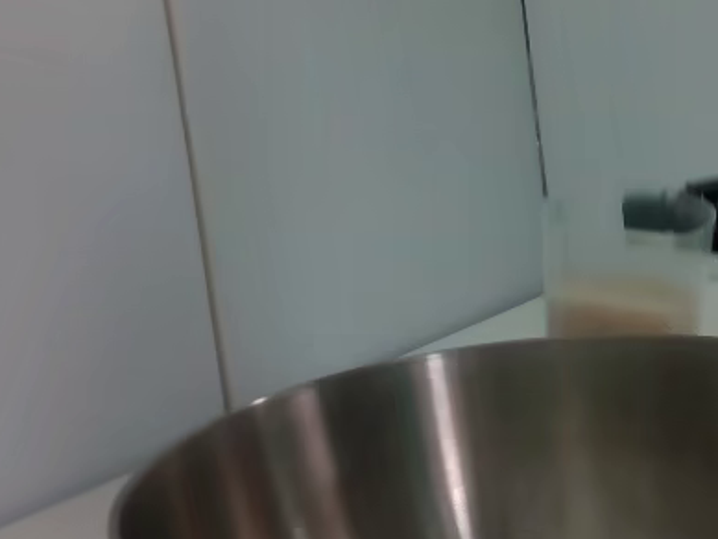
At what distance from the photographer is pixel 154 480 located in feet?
1.153

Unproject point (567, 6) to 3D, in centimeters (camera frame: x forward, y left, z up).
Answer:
(92.6, -17.4, 22.1)

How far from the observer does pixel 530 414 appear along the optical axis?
1.367ft

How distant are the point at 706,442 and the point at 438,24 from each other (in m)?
0.535

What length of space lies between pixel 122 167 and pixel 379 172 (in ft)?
0.731

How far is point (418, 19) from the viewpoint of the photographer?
0.832 m

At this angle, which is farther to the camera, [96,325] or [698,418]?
[96,325]

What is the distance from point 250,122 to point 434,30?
206 mm

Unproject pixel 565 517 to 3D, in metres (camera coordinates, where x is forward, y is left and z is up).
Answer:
(0.405, -0.074, -0.088)

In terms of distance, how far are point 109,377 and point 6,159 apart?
13.5cm

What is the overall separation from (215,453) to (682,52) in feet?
2.033

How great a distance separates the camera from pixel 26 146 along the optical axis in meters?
0.597

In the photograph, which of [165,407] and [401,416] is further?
[165,407]

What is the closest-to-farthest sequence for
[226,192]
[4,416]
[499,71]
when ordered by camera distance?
[4,416] < [226,192] < [499,71]

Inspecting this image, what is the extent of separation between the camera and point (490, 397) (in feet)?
1.382

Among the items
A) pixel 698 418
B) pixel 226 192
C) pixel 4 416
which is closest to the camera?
pixel 698 418

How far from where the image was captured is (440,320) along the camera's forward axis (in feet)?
2.855

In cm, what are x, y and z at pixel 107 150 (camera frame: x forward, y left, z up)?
(63.4, 14.0, 6.7)

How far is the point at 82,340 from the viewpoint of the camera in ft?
2.059

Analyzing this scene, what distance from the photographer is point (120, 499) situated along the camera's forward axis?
32.7 cm

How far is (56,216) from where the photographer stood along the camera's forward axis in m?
0.612

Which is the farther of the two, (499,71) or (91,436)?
(499,71)

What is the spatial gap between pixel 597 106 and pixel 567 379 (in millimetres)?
561
